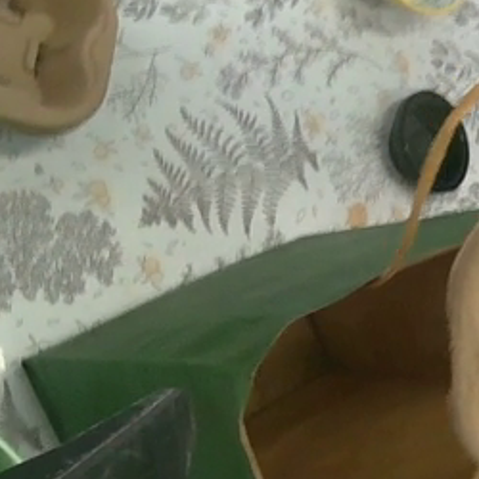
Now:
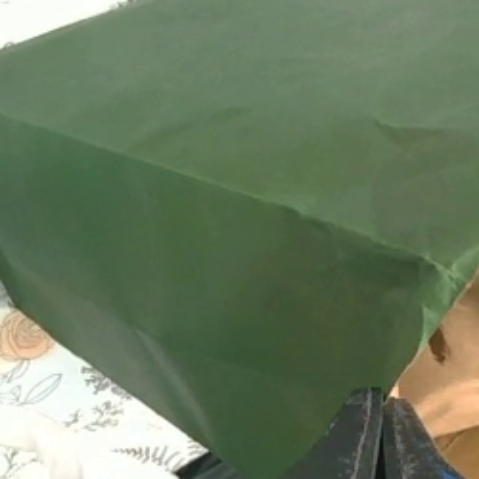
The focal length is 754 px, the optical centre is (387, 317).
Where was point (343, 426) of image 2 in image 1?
on the gripper
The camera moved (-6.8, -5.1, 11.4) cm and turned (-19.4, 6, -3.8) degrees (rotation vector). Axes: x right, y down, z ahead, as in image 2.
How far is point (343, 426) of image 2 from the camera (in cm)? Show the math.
Match in image 1: it moves with the camera, so can't triangulate
Estimated depth ≈ 11.9 cm
